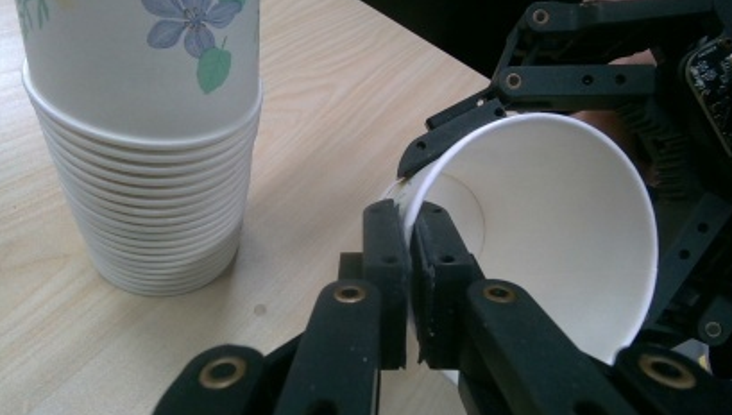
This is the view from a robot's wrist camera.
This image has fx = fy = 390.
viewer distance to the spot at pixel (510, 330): 5.9 centimetres
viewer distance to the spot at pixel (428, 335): 7.7 centimetres
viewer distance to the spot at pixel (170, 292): 18.7 centimetres
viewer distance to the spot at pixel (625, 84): 13.5 centimetres
